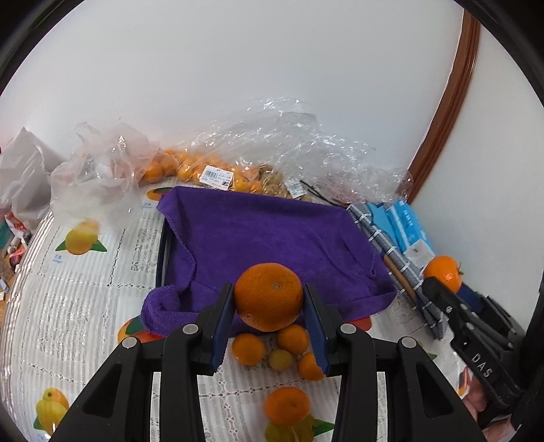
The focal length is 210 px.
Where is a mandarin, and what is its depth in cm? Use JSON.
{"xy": [269, 294], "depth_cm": 10.2}
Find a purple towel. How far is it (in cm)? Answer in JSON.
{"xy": [258, 238], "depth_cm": 31.2}
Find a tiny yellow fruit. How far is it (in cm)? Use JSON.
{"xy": [279, 359], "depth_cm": 17.8}
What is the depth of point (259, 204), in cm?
34.4
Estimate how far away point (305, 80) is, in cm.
35.6
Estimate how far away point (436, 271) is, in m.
0.132
